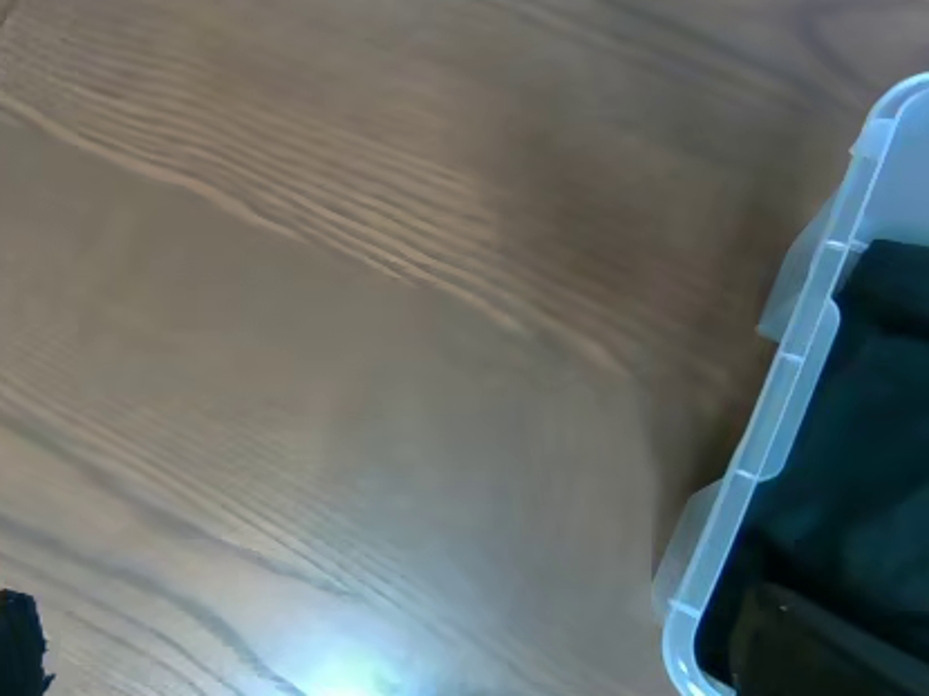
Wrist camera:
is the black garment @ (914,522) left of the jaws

no

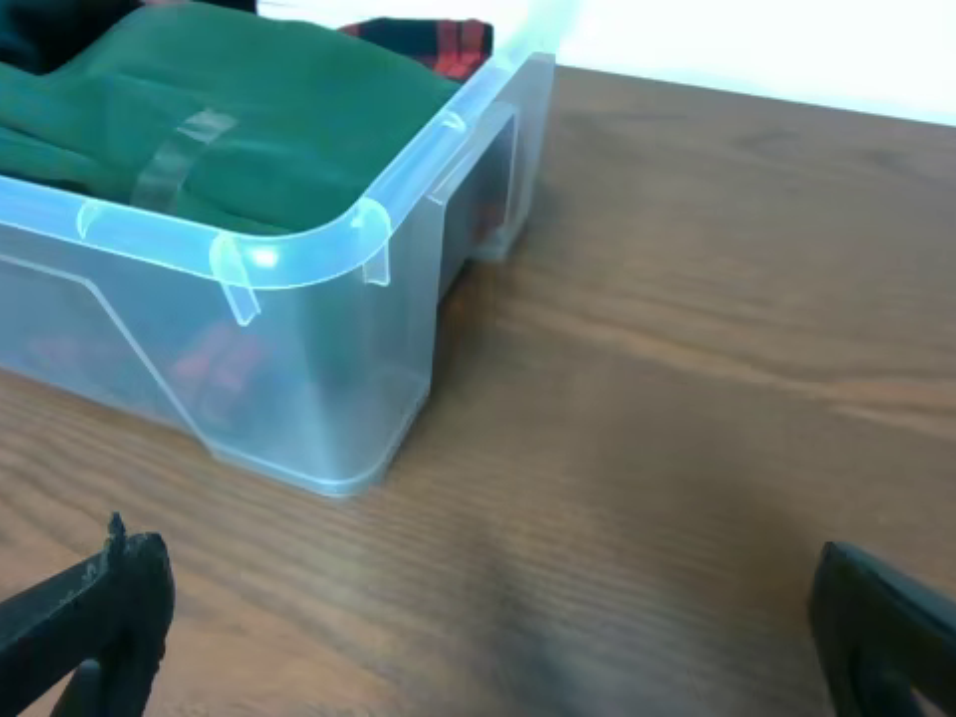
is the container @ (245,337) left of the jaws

yes

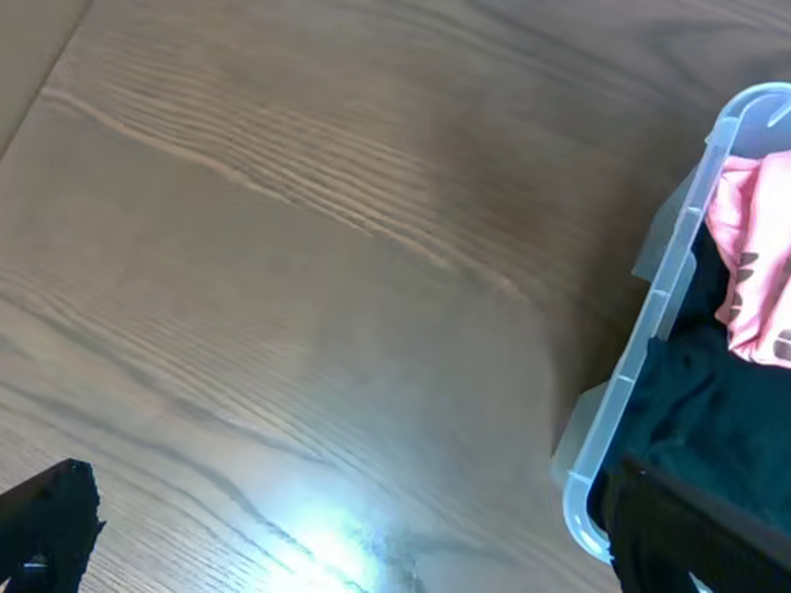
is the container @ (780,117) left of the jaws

no

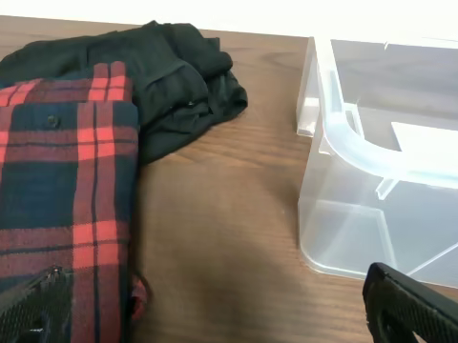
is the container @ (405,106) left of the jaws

no

